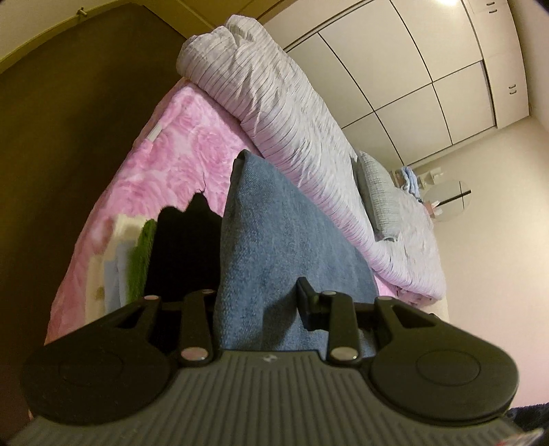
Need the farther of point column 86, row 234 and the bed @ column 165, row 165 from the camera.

the bed @ column 165, row 165

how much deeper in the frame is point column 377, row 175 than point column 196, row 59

536 millimetres

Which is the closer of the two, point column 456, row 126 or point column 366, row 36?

point column 366, row 36

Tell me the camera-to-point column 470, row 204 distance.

1760 millimetres

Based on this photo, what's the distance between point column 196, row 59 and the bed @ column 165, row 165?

292 millimetres

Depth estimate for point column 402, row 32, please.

1263 millimetres

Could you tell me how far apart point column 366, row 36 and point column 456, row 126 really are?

1250 millimetres

